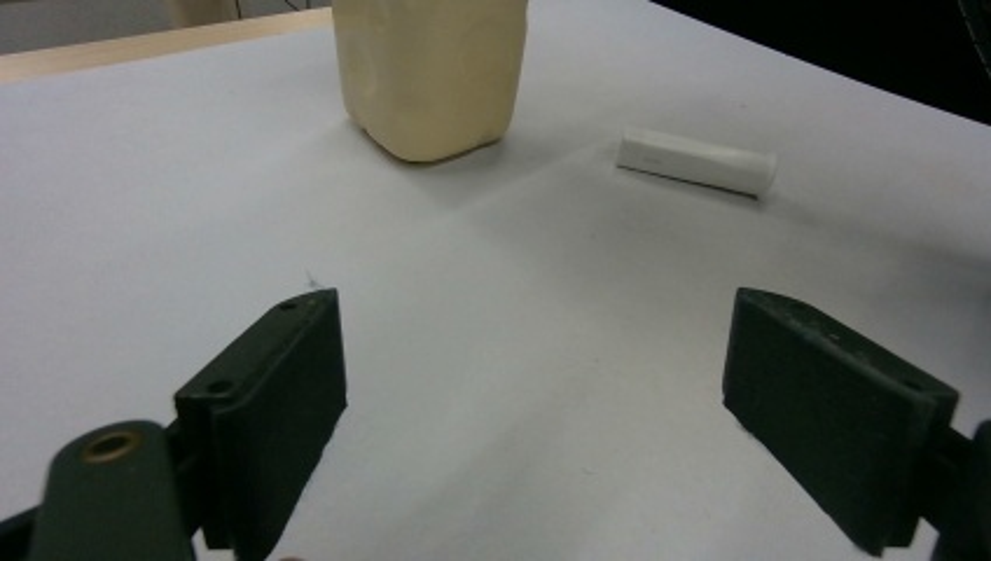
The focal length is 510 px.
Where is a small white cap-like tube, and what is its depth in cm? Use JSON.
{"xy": [700, 162], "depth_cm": 29.7}
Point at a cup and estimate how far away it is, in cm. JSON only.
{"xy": [431, 71], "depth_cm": 24.0}
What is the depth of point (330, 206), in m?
0.25
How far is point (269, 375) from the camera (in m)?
0.07
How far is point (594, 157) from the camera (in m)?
0.32
